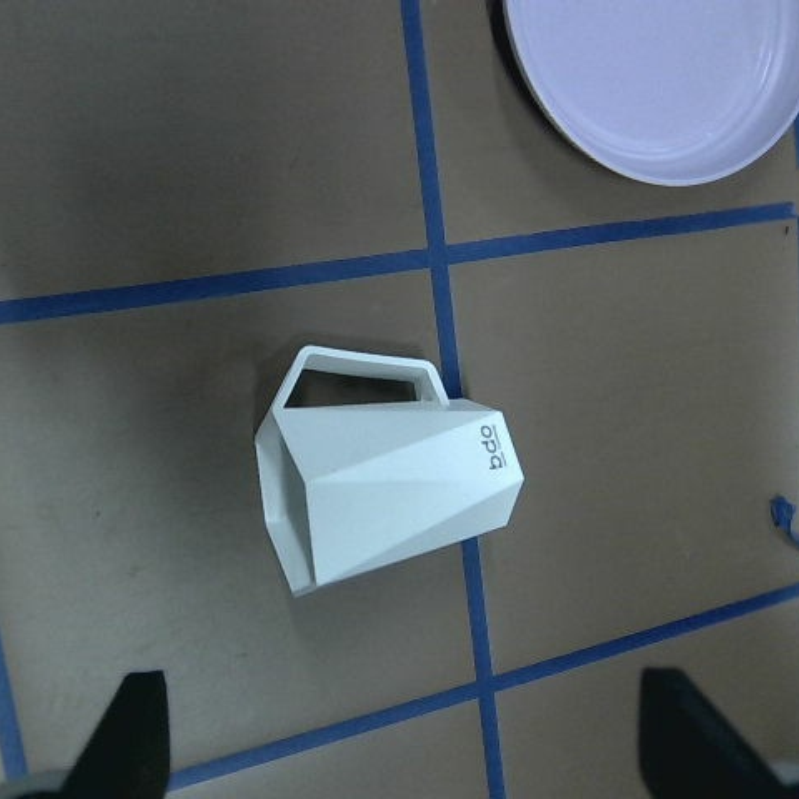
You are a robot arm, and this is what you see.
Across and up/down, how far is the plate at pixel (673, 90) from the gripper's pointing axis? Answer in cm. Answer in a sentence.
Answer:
The gripper should go 16.4 cm to the right and 19.9 cm up.
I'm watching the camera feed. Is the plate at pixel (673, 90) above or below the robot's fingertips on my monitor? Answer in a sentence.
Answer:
The plate at pixel (673, 90) appears above the robot's fingertips in the picture.
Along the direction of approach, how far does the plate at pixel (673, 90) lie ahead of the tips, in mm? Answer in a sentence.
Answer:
The approach depth from the fingertips to the plate at pixel (673, 90) is about 278 mm.
